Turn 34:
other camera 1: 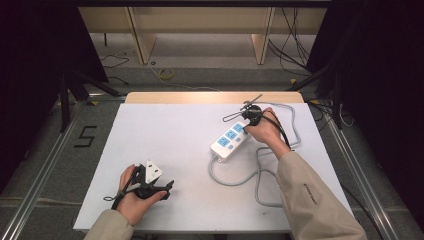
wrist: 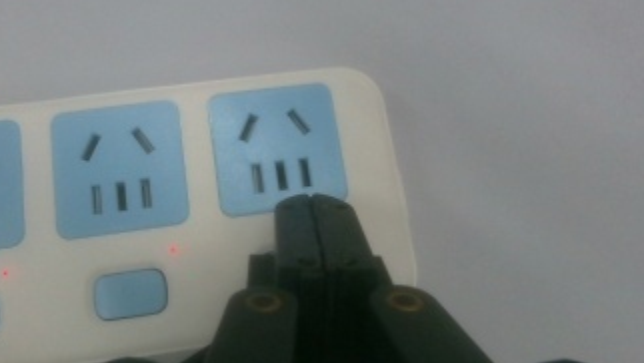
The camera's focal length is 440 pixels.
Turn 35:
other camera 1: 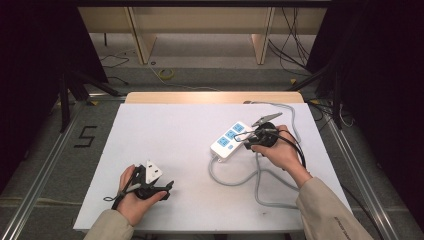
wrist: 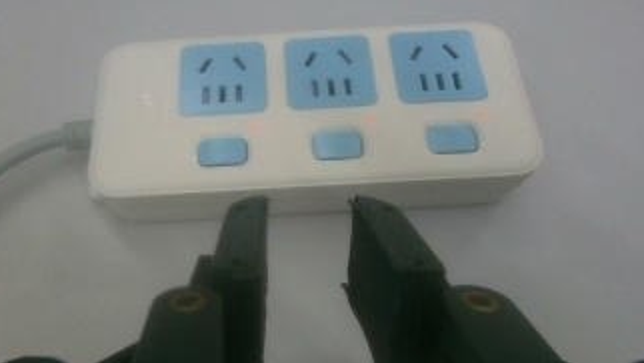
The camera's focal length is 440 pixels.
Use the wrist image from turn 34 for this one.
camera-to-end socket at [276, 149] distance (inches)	5
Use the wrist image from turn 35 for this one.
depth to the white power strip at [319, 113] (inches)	6
